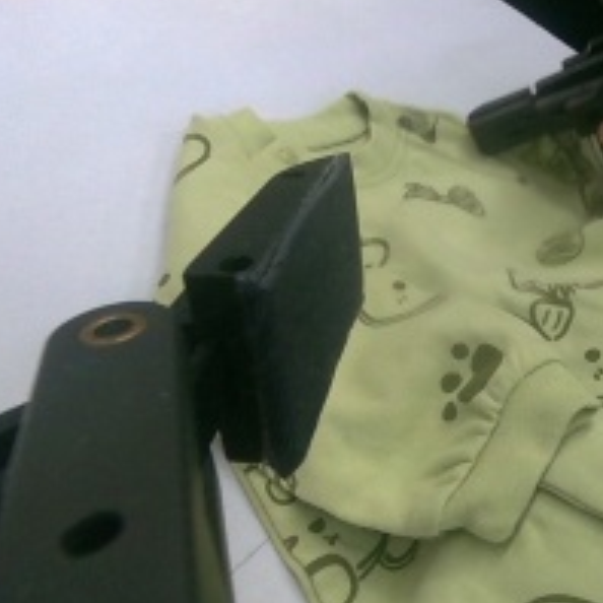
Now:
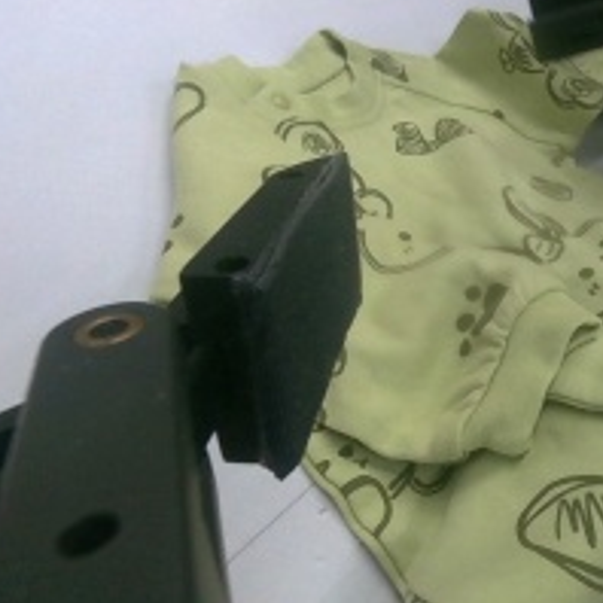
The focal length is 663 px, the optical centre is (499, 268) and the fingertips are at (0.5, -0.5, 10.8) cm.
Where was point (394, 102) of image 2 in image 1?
[413, 162]
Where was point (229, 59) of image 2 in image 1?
[245, 112]
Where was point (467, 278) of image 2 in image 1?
[457, 334]
